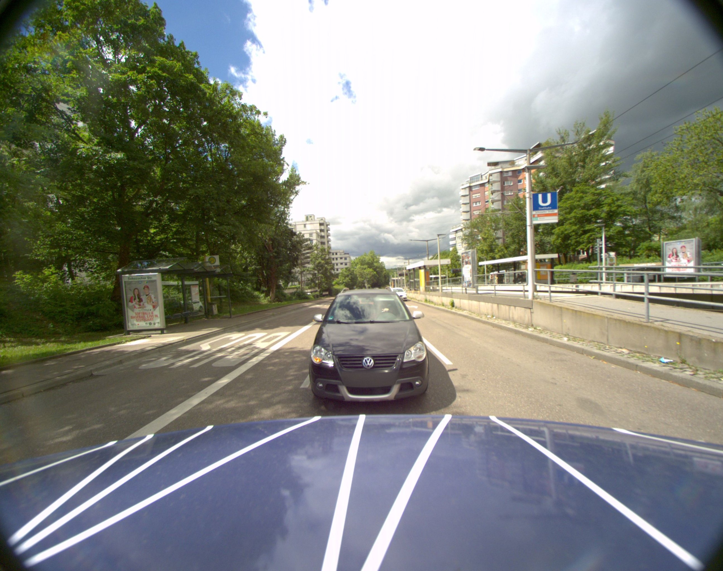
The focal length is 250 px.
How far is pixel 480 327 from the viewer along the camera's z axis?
9286mm

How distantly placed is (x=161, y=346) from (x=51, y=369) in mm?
2082

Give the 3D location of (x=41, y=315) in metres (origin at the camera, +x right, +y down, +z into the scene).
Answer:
(-13.45, 1.12, 10.64)

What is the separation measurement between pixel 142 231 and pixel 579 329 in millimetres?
18156

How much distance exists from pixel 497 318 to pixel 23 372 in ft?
43.0

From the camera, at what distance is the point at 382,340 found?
356 cm

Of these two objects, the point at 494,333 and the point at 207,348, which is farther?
the point at 494,333

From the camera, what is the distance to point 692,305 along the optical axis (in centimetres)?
1132

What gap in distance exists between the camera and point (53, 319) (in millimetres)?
10698

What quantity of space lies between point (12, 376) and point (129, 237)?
10.3 metres

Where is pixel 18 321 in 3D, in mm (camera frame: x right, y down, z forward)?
(-12992, 1266, 9570)

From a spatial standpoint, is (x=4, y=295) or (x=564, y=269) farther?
(x=564, y=269)

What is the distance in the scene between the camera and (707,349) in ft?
12.0

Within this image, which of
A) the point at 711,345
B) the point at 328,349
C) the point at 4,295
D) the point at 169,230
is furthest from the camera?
the point at 169,230

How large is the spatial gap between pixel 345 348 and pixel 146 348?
736cm

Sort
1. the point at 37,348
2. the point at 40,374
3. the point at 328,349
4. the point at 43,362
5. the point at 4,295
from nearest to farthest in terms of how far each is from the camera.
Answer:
1. the point at 328,349
2. the point at 40,374
3. the point at 43,362
4. the point at 37,348
5. the point at 4,295

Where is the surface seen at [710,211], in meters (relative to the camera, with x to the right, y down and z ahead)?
(37.14, -8.20, 27.12)

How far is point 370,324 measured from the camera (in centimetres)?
567

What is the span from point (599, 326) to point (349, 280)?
6361cm

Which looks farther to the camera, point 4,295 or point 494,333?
point 4,295

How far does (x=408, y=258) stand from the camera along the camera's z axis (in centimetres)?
7498

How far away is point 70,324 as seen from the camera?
10.3m

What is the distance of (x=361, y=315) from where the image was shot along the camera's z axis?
5.88m
